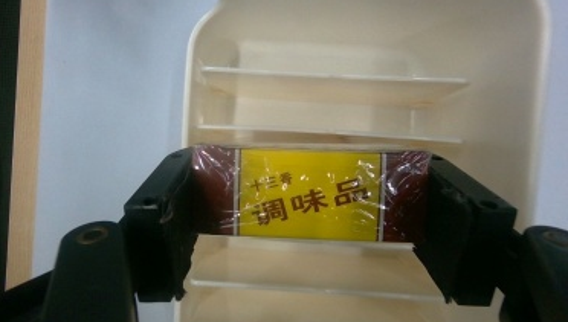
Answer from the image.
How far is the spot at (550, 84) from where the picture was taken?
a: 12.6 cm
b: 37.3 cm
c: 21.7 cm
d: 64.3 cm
c: 21.7 cm
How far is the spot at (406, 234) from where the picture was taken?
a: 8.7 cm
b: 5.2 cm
a: 8.7 cm
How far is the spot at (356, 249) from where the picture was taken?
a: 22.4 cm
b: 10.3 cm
a: 22.4 cm
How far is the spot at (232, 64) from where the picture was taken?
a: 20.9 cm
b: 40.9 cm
a: 20.9 cm
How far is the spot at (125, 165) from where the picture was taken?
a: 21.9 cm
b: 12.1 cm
a: 21.9 cm
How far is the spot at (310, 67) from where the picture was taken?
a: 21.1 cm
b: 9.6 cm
a: 21.1 cm
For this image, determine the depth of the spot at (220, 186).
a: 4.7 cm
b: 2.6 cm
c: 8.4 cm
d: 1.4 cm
c: 8.4 cm
